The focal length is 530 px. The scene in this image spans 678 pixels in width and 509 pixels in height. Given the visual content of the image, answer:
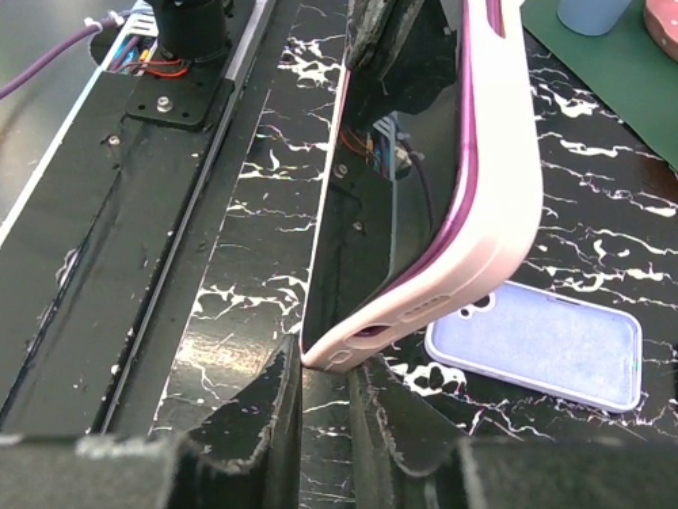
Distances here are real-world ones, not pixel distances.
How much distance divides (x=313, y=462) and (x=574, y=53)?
0.48 meters

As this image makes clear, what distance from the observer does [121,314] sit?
376mm

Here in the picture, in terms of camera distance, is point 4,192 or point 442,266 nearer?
point 442,266

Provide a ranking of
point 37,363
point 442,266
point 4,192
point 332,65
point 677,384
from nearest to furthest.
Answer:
1. point 442,266
2. point 37,363
3. point 677,384
4. point 4,192
5. point 332,65

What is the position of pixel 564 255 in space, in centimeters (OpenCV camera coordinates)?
(18.2, 0.1, 43.0)

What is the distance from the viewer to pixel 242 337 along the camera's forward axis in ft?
1.23

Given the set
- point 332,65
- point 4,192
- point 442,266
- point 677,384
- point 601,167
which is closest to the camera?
point 442,266

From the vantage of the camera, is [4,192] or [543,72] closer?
[4,192]

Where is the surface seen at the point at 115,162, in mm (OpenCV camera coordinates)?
(-186, -77, 443)

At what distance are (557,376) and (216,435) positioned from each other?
343mm

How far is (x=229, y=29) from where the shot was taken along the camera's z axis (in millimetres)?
528

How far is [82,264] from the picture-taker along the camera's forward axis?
0.39 metres

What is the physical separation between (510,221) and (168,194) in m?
0.39

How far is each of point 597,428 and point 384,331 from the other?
32.1cm

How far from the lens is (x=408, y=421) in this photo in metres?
0.09

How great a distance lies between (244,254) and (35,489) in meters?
0.38

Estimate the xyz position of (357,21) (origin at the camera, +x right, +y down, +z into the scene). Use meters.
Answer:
(0.005, -0.066, 0.153)

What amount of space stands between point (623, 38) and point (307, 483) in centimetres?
55.1

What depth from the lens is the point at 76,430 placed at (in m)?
0.33

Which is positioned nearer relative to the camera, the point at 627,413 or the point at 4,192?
the point at 627,413

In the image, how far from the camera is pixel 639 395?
0.36m

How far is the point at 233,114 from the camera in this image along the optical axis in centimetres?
49.3

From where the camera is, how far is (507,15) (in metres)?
0.10
